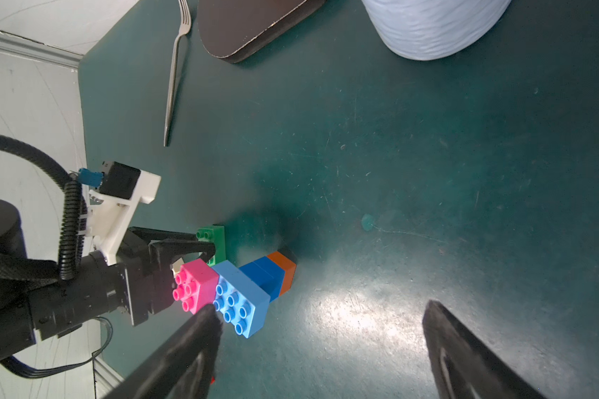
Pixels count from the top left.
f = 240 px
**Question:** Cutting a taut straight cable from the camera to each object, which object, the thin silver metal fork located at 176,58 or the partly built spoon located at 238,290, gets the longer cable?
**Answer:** the thin silver metal fork

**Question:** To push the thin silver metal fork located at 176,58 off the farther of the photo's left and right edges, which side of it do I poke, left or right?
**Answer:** left

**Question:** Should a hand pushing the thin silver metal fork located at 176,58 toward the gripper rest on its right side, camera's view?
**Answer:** no

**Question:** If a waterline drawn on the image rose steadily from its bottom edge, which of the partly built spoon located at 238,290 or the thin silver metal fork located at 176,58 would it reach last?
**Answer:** the thin silver metal fork

